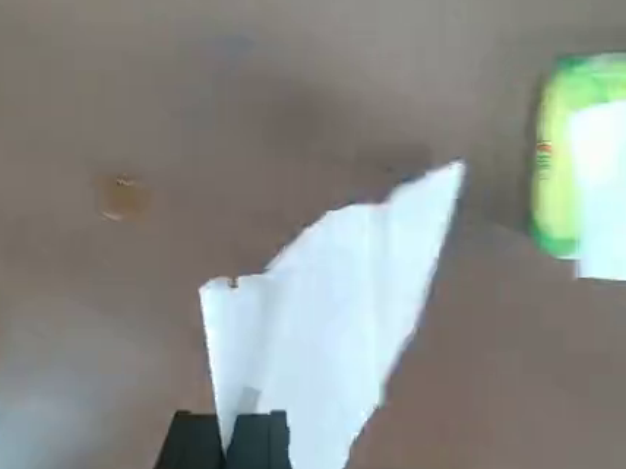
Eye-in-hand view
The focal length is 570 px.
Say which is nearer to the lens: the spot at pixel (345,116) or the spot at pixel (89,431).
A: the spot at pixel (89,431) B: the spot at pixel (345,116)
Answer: B
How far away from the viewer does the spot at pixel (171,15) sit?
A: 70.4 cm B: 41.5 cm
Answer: B
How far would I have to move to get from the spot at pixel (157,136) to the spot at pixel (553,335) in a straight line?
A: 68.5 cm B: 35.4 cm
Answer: B
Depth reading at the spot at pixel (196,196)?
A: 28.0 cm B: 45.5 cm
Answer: B
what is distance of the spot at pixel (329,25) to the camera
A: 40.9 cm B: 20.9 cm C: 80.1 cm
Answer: A
